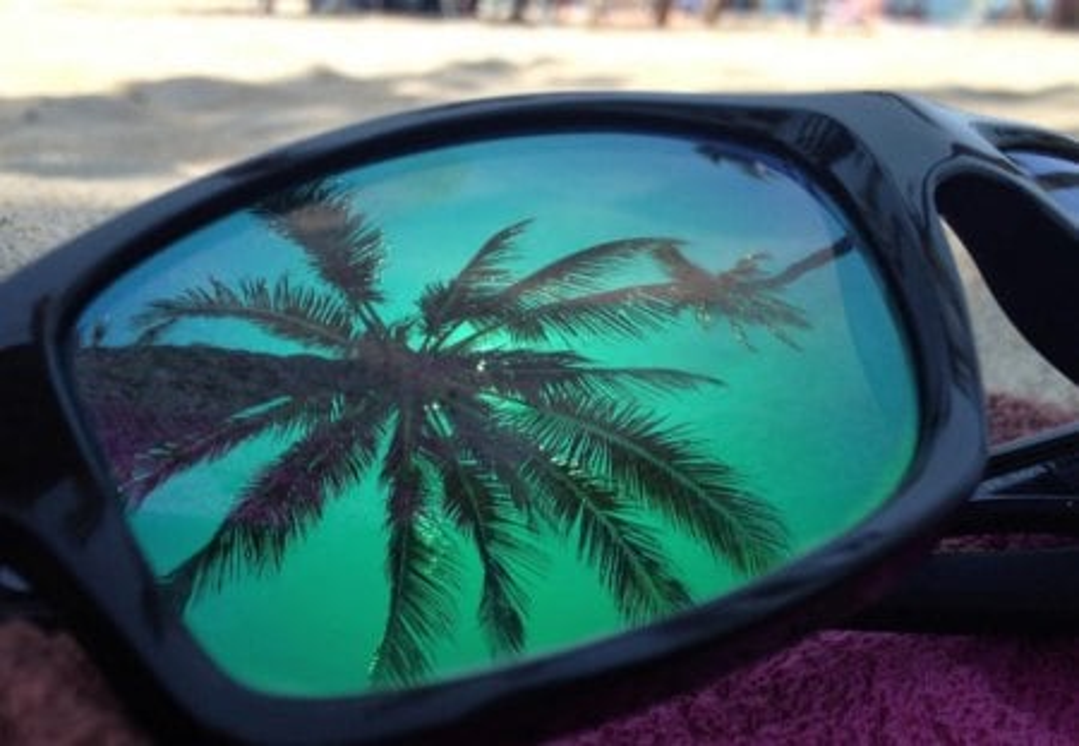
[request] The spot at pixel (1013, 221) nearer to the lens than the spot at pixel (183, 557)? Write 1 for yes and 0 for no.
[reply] 0
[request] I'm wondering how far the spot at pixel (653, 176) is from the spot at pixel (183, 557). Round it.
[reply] 2 inches
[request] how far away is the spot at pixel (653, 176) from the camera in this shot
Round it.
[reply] 7 inches
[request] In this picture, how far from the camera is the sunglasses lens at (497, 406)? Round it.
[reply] 7 inches
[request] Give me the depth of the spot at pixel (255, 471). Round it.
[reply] 6 inches
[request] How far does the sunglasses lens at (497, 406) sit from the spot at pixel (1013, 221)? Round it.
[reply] 2 inches
